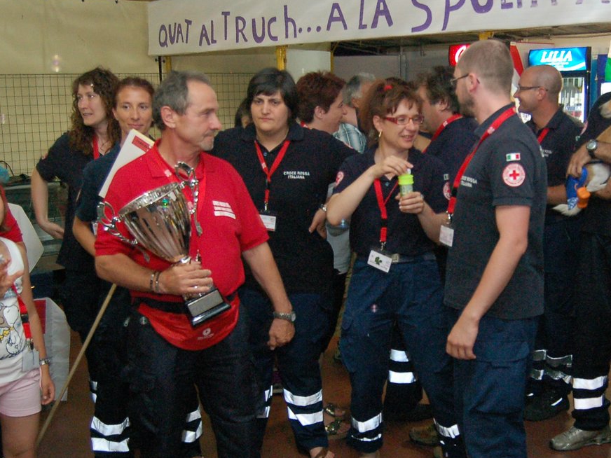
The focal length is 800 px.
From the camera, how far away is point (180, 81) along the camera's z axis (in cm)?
298

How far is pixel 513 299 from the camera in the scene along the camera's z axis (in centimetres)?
269

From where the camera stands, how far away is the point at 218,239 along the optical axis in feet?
9.69

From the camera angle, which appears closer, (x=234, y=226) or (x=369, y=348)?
(x=234, y=226)

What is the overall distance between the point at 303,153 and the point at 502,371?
62.9 inches

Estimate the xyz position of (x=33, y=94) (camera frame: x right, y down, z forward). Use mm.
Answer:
(-2705, -1340, 8484)

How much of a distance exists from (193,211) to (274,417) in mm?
2184

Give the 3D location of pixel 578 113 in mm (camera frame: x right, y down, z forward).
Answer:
(3207, -1363, 9190)

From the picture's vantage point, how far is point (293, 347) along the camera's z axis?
381cm

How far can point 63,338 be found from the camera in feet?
16.0

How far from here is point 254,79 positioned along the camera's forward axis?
380cm

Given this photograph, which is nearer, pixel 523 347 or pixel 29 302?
pixel 523 347

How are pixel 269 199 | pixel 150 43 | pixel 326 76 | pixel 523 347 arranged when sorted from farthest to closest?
pixel 150 43 > pixel 326 76 > pixel 269 199 > pixel 523 347

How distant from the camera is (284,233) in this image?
3.82 meters

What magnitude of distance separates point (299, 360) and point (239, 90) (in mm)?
5951

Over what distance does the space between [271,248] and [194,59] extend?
6.02 metres

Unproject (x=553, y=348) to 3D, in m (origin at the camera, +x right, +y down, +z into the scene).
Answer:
(1.43, 0.69, 4.44)

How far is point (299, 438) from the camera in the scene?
397cm

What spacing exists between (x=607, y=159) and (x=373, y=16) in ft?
9.57

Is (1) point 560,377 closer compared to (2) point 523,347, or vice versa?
(2) point 523,347

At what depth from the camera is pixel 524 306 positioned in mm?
2694

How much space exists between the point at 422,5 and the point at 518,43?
5.21 metres

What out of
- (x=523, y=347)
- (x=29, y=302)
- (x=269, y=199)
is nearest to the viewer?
(x=523, y=347)
